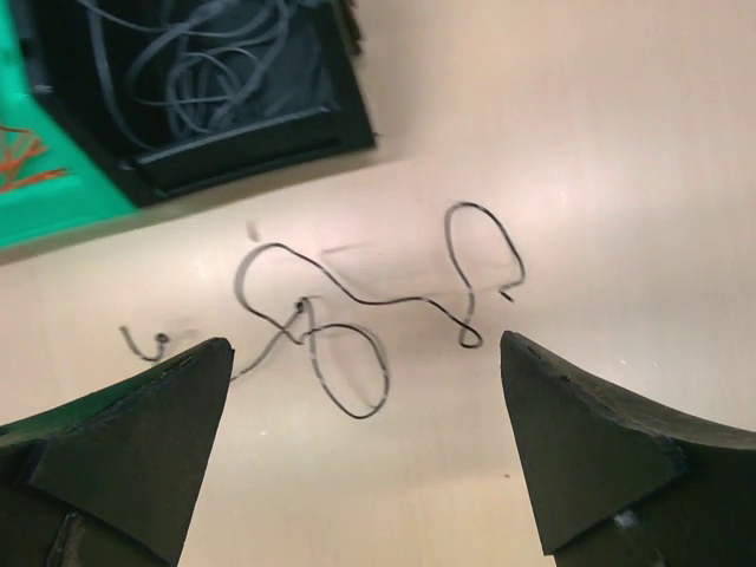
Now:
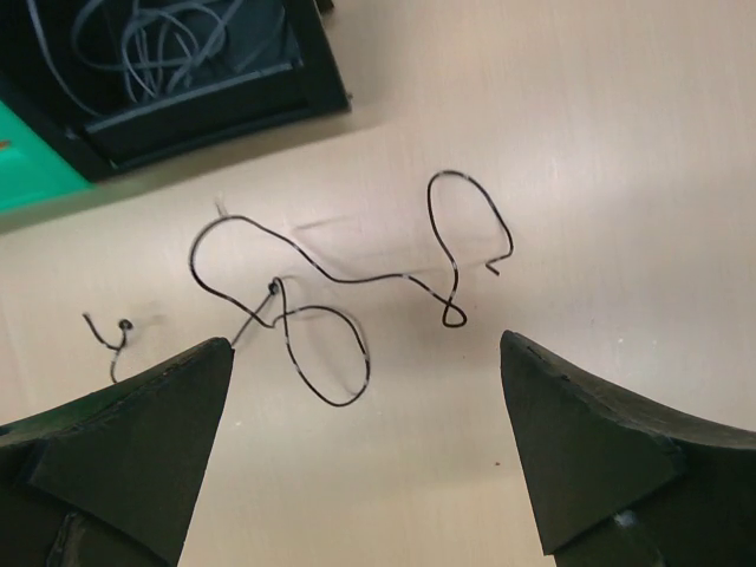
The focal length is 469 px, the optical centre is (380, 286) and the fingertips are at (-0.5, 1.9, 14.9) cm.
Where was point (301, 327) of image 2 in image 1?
[325, 344]
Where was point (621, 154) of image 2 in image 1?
[624, 184]
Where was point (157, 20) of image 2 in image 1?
[200, 61]
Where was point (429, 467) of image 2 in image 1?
[441, 472]
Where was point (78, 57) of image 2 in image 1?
[132, 95]
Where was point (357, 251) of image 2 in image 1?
[379, 274]
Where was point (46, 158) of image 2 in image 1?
[100, 186]
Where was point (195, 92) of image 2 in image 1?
[239, 130]
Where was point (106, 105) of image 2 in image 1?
[156, 139]
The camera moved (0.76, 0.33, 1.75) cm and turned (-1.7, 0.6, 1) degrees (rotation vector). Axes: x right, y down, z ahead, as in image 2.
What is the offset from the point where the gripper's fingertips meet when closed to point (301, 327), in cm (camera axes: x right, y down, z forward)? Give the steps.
Match in image 1: (325, 344)
Lens distortion: small
Corrected for the turn = (325, 344) rotated by (1.7, -0.6, -1) degrees = (321, 331)
Shift in x = 321 - 301 = 20 px
Pixels from centre = 321 - 380 = -59 px
Depth = (focal length · move right - pixels from centre · move ahead) / shift = (469 · 0.76 - (-59) · 1.75) / 20 = (356.44 - (-103.25)) / 20 = 459.69 / 20 = 23.0 cm
Right of the camera = (x - centre x) · depth / focal length = (301 - 380) · 23.0 / 469 = -3.9 cm
Down from the camera = (y - centre y) · depth / focal length = (327 - 286) · 23.0 / 469 = 2.0 cm
Offset = (right, down, depth) - fingertips = (-3.9, 2.0, 23.0) - (-0.5, 1.9, 14.9) = (-3.4, 0.1, 8.1) cm
Is that point where the fingertips would close? no
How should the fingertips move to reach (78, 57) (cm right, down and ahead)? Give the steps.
Match in image 1: (132, 95)
Lens distortion: small
Corrected for the turn = (132, 95) rotated by (1.7, -0.6, -1) degrees = (119, 82)
Shift in x = 119 - 78 = 41 px
Pixels from centre = 119 - 380 = -261 px
Depth = (focal length · move right - pixels from centre · move ahead) / shift = (469 · 0.76 - (-261) · 1.75) / 41 = (356.44 - (-456.75)) / 41 = 813.19 / 41 = 19.8 cm
Right of the camera ≈ -12.9 cm
Down from the camera ≈ -9.9 cm
Offset = (right, down, depth) - fingertips = (-12.9, -9.9, 19.8) - (-0.5, 1.9, 14.9) = (-12.4, -11.8, 4.9) cm
Is that point where the fingertips would close? no
